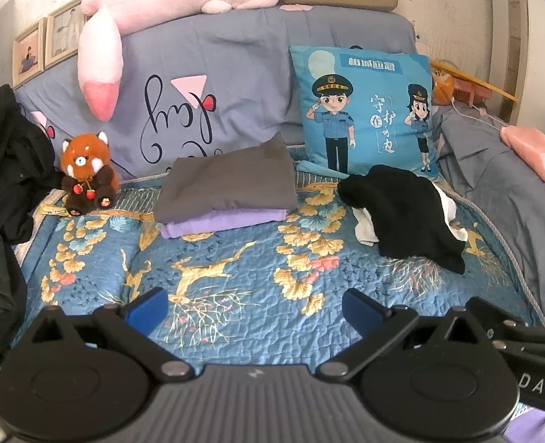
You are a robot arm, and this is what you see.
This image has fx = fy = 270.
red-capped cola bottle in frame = No
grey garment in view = Yes
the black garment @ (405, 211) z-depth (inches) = 18.3
